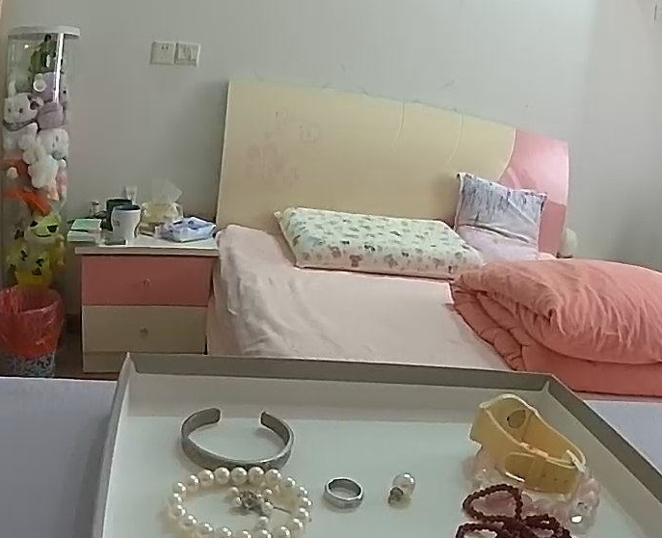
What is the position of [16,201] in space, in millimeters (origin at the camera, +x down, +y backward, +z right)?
(-285, -1874, -1087)

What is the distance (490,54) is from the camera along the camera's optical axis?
235.5 cm

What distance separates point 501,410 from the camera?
37.1 cm

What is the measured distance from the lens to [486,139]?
7.815 ft

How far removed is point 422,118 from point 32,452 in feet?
7.150

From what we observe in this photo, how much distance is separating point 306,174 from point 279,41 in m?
0.526

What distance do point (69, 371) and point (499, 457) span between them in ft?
6.048

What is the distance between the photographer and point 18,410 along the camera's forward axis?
342mm

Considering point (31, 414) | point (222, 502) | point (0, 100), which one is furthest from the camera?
point (0, 100)

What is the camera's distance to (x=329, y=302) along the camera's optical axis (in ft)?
5.242

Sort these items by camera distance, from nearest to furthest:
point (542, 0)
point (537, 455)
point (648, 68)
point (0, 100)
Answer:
1. point (537, 455)
2. point (0, 100)
3. point (542, 0)
4. point (648, 68)

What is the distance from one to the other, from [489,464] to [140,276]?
1692mm

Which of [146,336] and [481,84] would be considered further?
[481,84]

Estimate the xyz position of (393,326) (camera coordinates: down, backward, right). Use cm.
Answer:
(14.3, -149.5, 15.9)

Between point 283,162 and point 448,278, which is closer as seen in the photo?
point 448,278

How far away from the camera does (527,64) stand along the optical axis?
2.410 metres

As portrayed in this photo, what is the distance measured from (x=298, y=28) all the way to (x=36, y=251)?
1247mm

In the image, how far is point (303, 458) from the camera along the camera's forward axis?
34.2 centimetres

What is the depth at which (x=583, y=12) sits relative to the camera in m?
2.409

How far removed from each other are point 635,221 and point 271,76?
192.2cm

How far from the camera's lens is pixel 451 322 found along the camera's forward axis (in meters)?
1.602

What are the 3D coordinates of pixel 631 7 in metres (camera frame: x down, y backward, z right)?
(-1.373, -2.467, 1.463)

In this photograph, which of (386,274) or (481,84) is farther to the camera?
(481,84)
